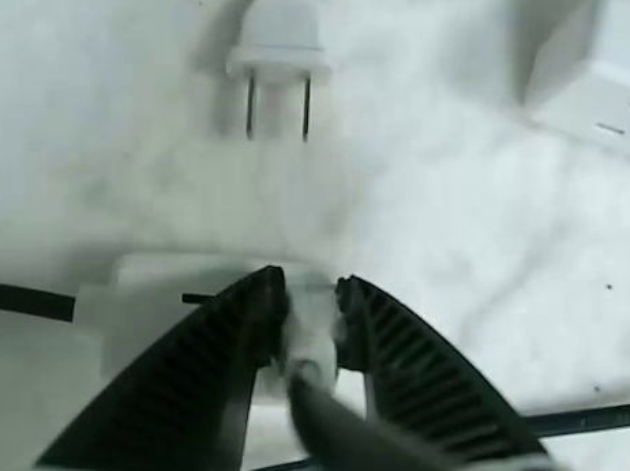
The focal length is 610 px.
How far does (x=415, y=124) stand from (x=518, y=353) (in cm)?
6.1

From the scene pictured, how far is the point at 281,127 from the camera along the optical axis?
0.470 ft

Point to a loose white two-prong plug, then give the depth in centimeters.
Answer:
(282, 33), 13.8 centimeters

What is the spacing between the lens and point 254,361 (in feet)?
0.380

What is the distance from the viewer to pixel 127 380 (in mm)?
101

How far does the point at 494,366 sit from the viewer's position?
14.8 centimetres

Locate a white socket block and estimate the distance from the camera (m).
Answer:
(146, 300), 0.140 m

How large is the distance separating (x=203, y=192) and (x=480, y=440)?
0.083 m

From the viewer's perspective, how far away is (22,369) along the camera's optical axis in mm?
140

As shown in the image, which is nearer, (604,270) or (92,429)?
(92,429)

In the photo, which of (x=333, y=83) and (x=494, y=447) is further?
(x=333, y=83)

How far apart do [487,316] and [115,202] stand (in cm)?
9.1

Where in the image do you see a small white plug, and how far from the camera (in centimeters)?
(310,346), 11.8 centimeters

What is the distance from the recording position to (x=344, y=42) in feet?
0.471

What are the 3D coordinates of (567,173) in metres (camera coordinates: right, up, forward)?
(0.062, 0.015, 0.149)

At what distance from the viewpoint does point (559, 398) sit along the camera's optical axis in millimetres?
149

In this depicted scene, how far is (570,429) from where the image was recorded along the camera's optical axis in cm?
14.8

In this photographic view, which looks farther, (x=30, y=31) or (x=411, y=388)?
(x=30, y=31)

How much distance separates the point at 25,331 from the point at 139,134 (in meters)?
0.050

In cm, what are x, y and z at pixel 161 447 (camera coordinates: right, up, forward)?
(-2.1, -3.0, 8.8)
